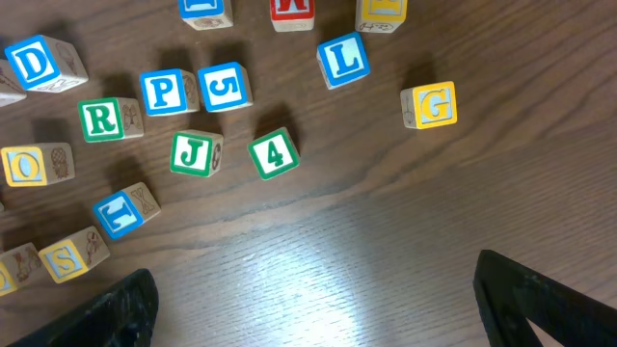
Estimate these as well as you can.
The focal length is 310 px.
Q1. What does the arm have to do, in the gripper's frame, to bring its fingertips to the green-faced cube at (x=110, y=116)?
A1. 0.142 metres to the left, 0.015 metres up and 0.148 metres forward

